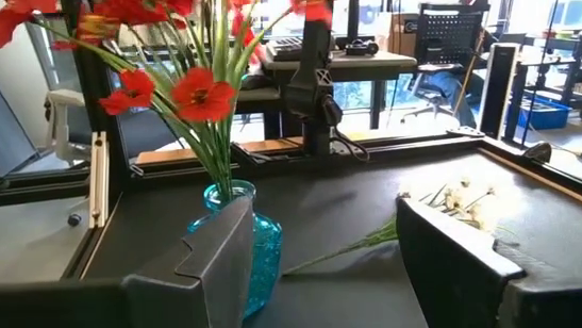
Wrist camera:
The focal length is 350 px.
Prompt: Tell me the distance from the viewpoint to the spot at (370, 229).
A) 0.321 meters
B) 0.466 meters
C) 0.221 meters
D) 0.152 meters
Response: B

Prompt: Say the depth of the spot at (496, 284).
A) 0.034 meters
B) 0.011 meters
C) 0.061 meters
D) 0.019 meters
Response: C

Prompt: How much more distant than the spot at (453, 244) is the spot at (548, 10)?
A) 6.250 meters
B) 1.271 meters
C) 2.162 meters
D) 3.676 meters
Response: D

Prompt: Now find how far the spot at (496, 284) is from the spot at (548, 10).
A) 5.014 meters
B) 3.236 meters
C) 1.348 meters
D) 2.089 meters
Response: A

